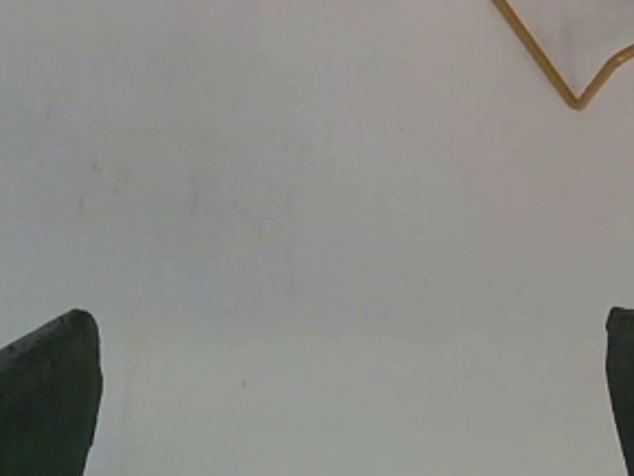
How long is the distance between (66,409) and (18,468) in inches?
0.76

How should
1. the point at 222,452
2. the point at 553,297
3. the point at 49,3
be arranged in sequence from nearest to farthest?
the point at 222,452
the point at 553,297
the point at 49,3

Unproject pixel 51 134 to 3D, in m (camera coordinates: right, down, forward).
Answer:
(-0.118, -0.046, 0.387)

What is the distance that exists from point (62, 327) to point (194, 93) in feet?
0.89

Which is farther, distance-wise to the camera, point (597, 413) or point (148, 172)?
point (148, 172)

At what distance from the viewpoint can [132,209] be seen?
377 millimetres

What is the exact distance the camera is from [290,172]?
0.39 meters

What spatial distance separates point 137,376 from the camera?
13.90 inches

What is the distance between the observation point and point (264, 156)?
1.272 ft

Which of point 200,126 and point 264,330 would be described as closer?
point 264,330

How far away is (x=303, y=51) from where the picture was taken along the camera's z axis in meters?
0.41

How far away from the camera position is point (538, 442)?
0.35 metres

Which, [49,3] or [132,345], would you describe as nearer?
[132,345]

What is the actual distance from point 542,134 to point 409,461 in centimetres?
16.4

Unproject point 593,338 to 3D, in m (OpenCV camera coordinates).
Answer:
(0.121, 0.044, 0.367)

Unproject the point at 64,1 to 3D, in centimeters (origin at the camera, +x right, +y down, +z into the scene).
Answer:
(-11.9, -11.2, 40.9)

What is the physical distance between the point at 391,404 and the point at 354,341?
0.101ft

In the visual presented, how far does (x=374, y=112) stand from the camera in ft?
1.30

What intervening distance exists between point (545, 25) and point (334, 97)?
114mm

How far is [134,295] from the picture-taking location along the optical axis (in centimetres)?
36.4

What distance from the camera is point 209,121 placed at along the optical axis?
392 millimetres

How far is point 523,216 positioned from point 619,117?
74 millimetres

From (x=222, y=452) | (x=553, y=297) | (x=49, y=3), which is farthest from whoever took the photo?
(x=49, y=3)
